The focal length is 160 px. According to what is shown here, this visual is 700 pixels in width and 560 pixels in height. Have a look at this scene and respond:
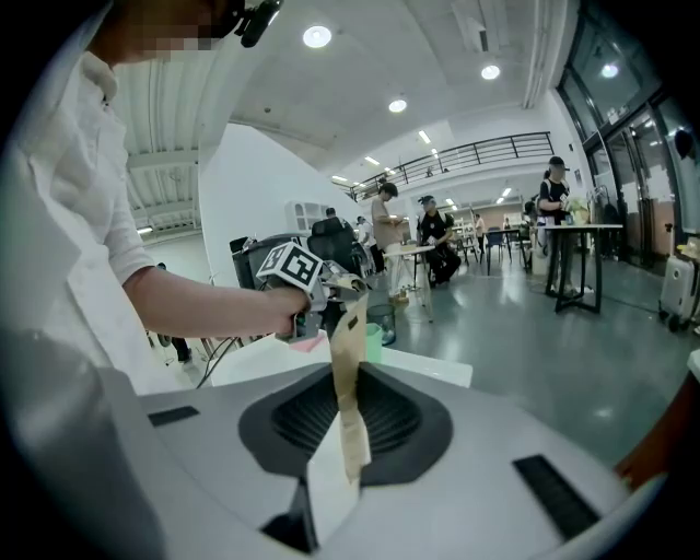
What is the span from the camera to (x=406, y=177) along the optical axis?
541.0 centimetres

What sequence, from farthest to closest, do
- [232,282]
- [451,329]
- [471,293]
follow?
[471,293] → [232,282] → [451,329]

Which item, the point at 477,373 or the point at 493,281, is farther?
the point at 493,281

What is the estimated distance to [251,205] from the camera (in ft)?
7.682

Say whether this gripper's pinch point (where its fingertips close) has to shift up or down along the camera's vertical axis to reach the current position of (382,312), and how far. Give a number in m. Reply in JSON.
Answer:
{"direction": "down", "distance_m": 0.178}

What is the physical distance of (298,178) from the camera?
3.067 m

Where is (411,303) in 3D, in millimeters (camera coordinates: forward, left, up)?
(1951, -726, -252)

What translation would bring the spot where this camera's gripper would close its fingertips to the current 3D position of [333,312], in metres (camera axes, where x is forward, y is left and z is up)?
(0.236, 0.034, -0.009)

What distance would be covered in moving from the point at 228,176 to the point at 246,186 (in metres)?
0.346

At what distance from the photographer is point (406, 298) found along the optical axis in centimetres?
203.6

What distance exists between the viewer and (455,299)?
178.3cm

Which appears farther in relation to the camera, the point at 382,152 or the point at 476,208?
the point at 382,152

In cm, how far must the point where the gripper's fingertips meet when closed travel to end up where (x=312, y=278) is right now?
18.2

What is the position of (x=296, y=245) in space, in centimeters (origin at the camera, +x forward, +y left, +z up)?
(26.4, 9.3, 6.3)

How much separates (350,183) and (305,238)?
7.517 m

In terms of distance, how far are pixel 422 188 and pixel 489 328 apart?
18.125ft

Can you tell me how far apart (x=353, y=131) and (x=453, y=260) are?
636.2cm

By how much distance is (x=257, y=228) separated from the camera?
2.454m

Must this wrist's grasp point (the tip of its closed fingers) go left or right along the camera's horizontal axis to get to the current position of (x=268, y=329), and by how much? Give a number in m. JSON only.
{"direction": "left", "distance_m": 0.124}

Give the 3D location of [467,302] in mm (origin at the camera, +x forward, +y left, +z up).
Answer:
(1624, -1284, -217)

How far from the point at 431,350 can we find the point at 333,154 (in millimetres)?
8240

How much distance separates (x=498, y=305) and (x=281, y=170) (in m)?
4.061

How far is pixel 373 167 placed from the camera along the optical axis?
6.991m

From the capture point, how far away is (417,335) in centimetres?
128.7

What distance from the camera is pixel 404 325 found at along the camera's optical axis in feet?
4.923

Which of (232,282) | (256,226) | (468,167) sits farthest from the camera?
(468,167)

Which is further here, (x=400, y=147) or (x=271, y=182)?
(x=400, y=147)
